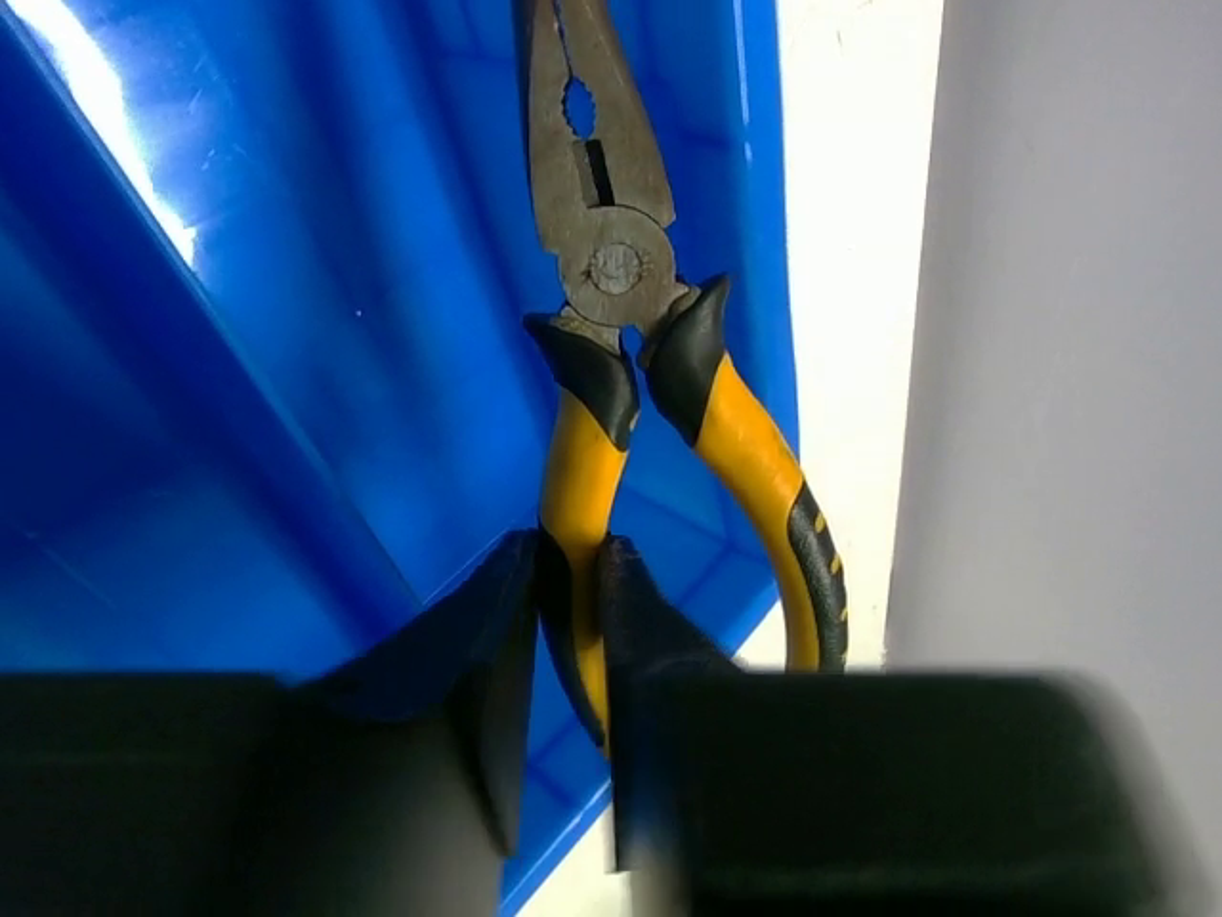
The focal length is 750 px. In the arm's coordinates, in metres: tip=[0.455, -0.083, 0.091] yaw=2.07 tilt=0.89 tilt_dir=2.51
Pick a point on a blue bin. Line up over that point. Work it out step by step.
Blue bin: at (277, 392)
Going straight down, the gripper lands at: (367, 434)
Error right in the image ≈ -0.019 m
Error up in the image ≈ 0.019 m
Image right, in the arm's axes = (cos(yaw), sin(yaw)) = (cos(2.07), sin(2.07)) = (-0.479, 0.878)
Image up, in the arm's axes = (-sin(yaw), cos(yaw)) = (-0.878, -0.479)
Move = error right · image right + error up · image up = -0.019 · (-0.479, 0.878) + 0.019 · (-0.878, -0.479) = (-0.008, -0.026) m
Goal = tip + move = (0.455, -0.083) + (-0.008, -0.026) = (0.447, -0.109) m
Distance to move = √((-0.008)² + (-0.026)²) = 0.027 m
Lined up before moving (within 0.02 m)? 0.027 ≥ 0.02, so no
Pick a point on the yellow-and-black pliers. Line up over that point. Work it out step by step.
Yellow-and-black pliers: at (600, 190)
Going straight down, the gripper lands at: (367, 434)
Error right in the image ≈ -0.001 m
Error up in the image ≈ 0.070 m
Image right, in the arm's axes = (cos(yaw), sin(yaw)) = (cos(2.07), sin(2.07)) = (-0.479, 0.878)
Image up, in the arm's axes = (-sin(yaw), cos(yaw)) = (-0.878, -0.479)
Move = error right · image right + error up · image up = -0.001 · (-0.479, 0.878) + 0.070 · (-0.878, -0.479) = (-0.061, -0.034) m
Goal = tip + move = (0.455, -0.083) + (-0.061, -0.034) = (0.394, -0.117) m
Distance to move = √((-0.061)² + (-0.034)²) = 0.070 m
Lined up before moving (within 0.02 m)? 0.070 ≥ 0.02, so no
